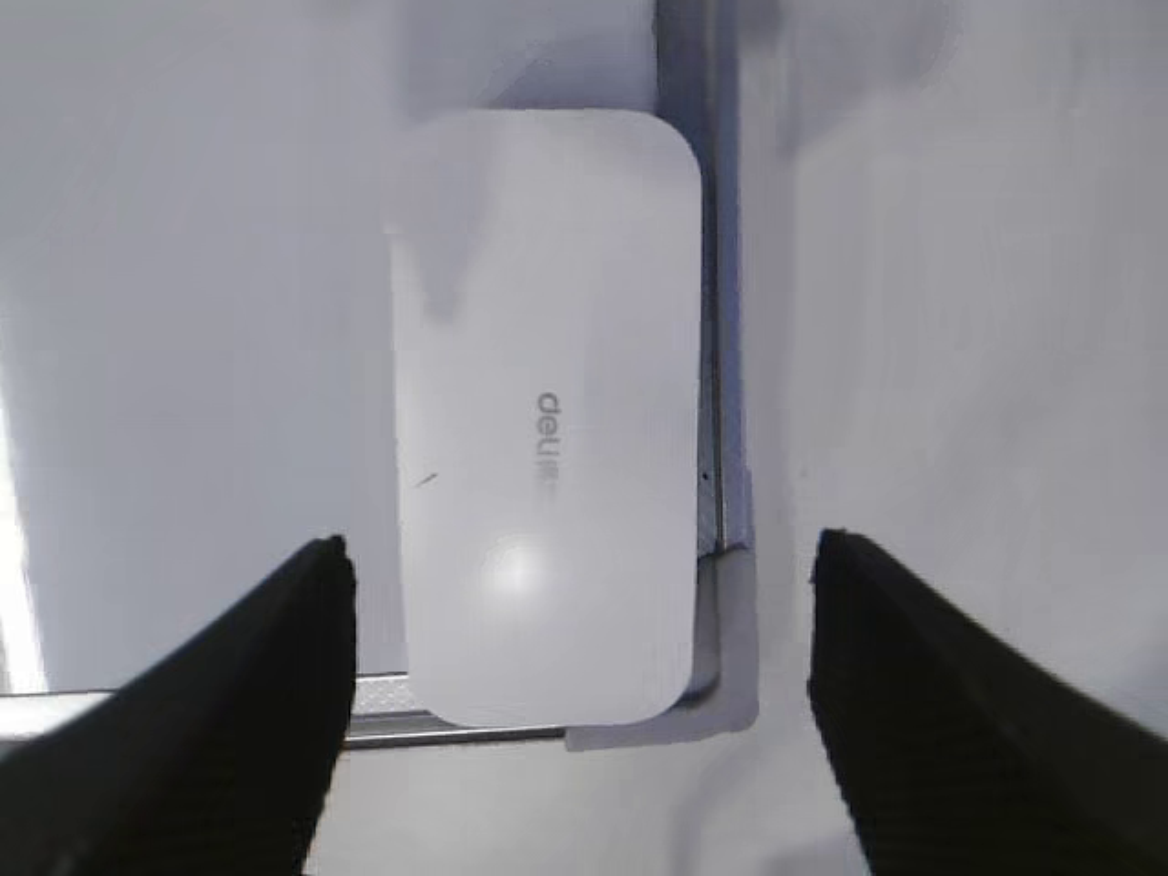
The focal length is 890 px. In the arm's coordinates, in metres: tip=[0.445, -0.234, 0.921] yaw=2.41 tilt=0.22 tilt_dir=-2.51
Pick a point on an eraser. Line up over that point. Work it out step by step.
Eraser: pixel (544, 469)
Going straight down, the gripper lands at: (561, 474)
Error right in the picture ≈ -0.003 m
Error up in the picture ≈ 0.002 m
Picture right, in the arm's axes = (cos(yaw), sin(yaw)) = (cos(2.41), sin(2.41)) = (-0.744, 0.668)
Picture up, in the arm's axes = (-sin(yaw), cos(yaw)) = (-0.668, -0.744)
Move = error right × picture right + error up × picture up = -0.003 × (-0.744, 0.668) + 0.002 × (-0.668, -0.744) = (0.001, -0.003) m
Goal = tip + move = (0.445, -0.234) + (0.001, -0.003) = (0.446, -0.237) m
Length of the move = √(0.001² + (-0.003)²) = 0.003 m
Lined up already (within 0.02 m)? 0.003 < 0.02, so yes
